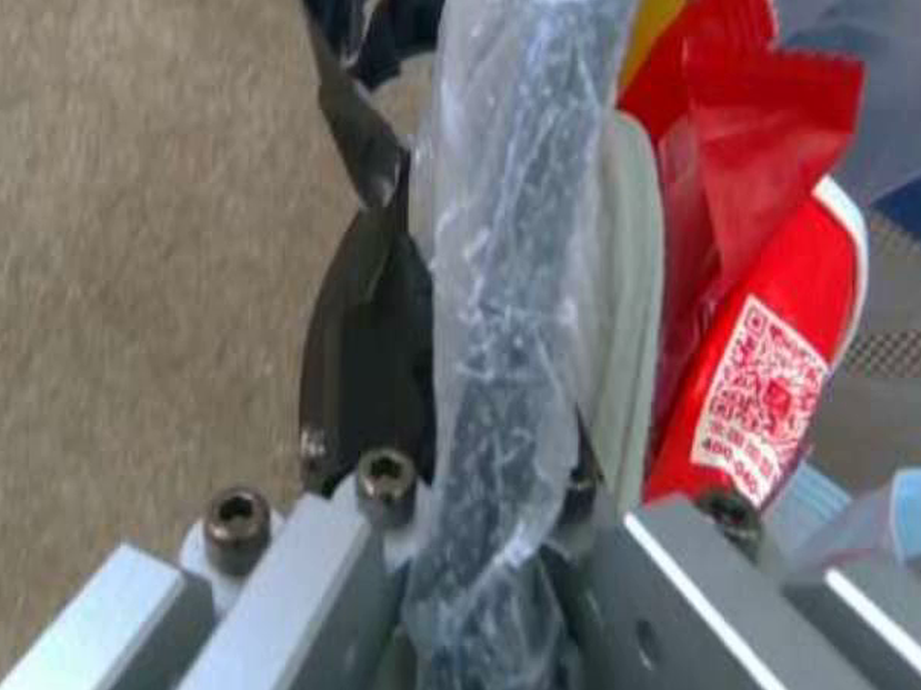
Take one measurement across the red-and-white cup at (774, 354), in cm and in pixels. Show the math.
Real size: about 2.7 cm
Endpoints: (710, 326), (829, 378)
Size in the image = sqrt((829 - 710)^2 + (378 - 326)^2) = 130 px
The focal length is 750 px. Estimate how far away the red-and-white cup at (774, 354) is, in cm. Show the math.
Depth = focal length * real size / size in the image = 750 * 2.7 / 130 = 15.6 cm
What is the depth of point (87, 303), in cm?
35.3
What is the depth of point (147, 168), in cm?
37.9
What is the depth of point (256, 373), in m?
0.36
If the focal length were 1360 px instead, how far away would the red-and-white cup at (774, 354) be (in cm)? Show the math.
Depth = focal length * real size / size in the image = 1360 * 2.7 / 130 = 28.2 cm
